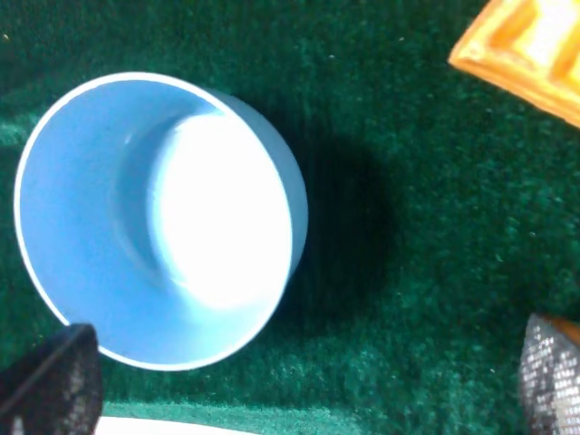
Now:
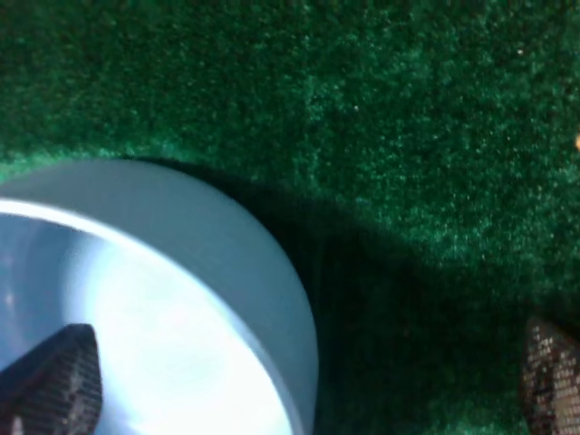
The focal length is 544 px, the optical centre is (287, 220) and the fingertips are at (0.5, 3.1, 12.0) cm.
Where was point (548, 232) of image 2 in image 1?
[450, 130]
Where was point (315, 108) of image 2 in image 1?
[307, 57]
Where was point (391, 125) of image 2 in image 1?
[351, 66]
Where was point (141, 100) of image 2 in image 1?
[205, 55]
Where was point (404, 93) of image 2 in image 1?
[358, 47]
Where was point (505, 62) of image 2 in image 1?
[415, 27]
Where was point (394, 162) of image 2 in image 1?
[355, 89]
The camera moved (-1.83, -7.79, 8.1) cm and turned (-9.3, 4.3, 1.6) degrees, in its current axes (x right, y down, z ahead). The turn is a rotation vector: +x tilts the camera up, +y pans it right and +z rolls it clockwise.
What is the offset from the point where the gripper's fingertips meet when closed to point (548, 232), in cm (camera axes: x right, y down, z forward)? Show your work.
Match in image 1: (450, 130)
Lens distortion: small
Without the rotation = (450, 130) rotated by (9.3, -4.3, -1.6) degrees = (408, 35)
Parallax in y = 35 - 232 = -197 px
Pixels from centre = 35 - 220 = -185 px
Depth = (focal length * move down - pixels from centre * move ahead) / parallax = (544 * (-7.79) - (-185) * 8.1) / (-197) = (-4237.76 - (-1498.5)) / (-197) = -2739.26 / (-197) = 13.9 cm
Right of the camera = (x - centre x) * depth / focal length = (548 - 287) * 13.9 / 544 = 6.7 cm
Down from the camera = (y - centre y) * depth / focal length = (232 - 220) * 13.9 / 544 = 0.3 cm
Offset = (right, down, depth) - fingertips = (6.7, 0.3, 13.9) - (0.5, 3.1, 12.0) = (6.2, -2.8, 1.9) cm
Between the fingers? no
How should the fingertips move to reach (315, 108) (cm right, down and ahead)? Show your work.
Match in image 1: (307, 57)
Lens distortion: small
Without the rotation = (307, 57) rotated by (9.3, -4.3, -1.6) degrees = (260, -45)
Parallax in y = -45 - 108 = -153 px
Pixels from centre = -45 - 220 = -265 px
Depth = (focal length * move down - pixels from centre * move ahead) / parallax = (544 * (-7.79) - (-265) * 8.1) / (-153) = (-4237.76 - (-2146.5)) / (-153) = -2091.26 / (-153) = 13.7 cm
Right of the camera = (x - centre x) * depth / focal length = (315 - 287) * 13.7 / 544 = 0.7 cm
Down from the camera = (y - centre y) * depth / focal length = (108 - 220) * 13.7 / 544 = -2.8 cm
Offset = (right, down, depth) - fingertips = (0.7, -2.8, 13.7) - (0.5, 3.1, 12.0) = (0.2, -5.9, 1.7) cm
Between the fingers? no
